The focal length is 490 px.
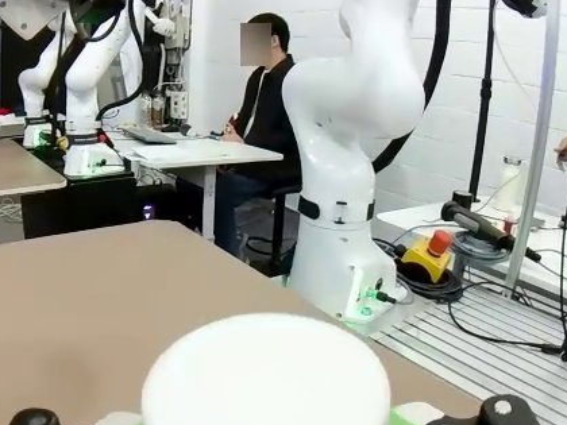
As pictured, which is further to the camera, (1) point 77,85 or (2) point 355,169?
(1) point 77,85

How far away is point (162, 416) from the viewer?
93mm

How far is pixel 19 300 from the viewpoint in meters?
0.466

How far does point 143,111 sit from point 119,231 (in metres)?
2.199

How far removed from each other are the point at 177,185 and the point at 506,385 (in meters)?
2.238

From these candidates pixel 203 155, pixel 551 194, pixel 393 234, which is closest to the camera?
pixel 393 234

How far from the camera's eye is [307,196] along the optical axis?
2.370ft

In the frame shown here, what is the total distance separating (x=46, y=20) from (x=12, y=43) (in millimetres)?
4151

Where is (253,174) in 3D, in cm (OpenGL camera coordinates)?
(-14.0, 17.6, -225.7)

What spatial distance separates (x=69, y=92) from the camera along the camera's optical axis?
1.563 m

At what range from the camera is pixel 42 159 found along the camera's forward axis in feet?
5.963

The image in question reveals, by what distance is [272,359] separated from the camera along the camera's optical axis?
0.350 ft

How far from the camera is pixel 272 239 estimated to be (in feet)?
9.068

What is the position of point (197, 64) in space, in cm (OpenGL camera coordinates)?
(-82.8, 145.6, -458.1)

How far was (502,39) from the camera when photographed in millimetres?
2364

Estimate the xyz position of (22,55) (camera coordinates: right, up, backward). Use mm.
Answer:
(-2321, 1429, -3795)

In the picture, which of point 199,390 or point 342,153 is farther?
point 342,153

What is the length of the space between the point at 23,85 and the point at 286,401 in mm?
2550

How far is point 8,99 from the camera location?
12.579ft

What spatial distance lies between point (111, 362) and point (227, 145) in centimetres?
184.9

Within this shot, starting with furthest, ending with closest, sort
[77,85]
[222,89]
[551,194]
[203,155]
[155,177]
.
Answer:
[222,89] > [155,177] > [551,194] > [203,155] > [77,85]

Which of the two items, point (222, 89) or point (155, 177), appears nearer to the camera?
point (155, 177)

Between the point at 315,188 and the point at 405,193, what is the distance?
2417 millimetres
